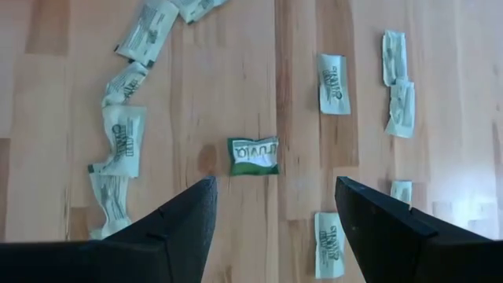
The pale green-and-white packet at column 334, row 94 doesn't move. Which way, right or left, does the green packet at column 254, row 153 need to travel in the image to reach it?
right
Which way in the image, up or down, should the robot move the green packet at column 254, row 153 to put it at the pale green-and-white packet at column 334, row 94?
up
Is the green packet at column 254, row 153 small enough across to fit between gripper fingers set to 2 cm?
no
